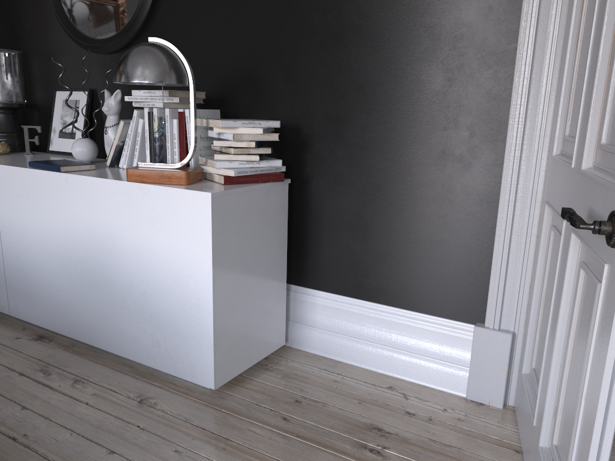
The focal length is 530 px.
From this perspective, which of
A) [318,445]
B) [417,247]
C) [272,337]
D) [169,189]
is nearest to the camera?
[318,445]

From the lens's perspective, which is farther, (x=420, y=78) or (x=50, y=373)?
(x=50, y=373)

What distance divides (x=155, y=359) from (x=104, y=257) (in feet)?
1.71

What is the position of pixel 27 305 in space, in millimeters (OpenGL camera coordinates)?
(-1497, -346, -2850)

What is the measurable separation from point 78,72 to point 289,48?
5.03 ft

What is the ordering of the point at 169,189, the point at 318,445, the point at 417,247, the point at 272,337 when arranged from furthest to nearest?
the point at 272,337 > the point at 417,247 > the point at 169,189 > the point at 318,445

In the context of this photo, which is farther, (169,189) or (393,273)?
(393,273)

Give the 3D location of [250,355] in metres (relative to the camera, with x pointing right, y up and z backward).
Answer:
(-0.26, -0.52, -2.44)

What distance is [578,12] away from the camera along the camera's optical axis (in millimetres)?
1776

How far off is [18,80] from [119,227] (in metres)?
1.70

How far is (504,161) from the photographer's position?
2.09 metres

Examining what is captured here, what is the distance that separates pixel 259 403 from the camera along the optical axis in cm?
224

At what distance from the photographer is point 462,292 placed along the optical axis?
2290mm

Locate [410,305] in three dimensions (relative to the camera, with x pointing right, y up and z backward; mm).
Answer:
(469, -295, -2426)

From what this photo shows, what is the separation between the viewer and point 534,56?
1.96 metres

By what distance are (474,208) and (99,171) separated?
69.1 inches

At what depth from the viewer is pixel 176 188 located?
213cm

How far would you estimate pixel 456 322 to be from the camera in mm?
2323

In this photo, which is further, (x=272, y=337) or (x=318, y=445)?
(x=272, y=337)

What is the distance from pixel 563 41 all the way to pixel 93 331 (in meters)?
2.38

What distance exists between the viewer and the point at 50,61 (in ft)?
11.0

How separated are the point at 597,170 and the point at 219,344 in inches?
60.7

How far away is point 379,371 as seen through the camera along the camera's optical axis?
253 centimetres
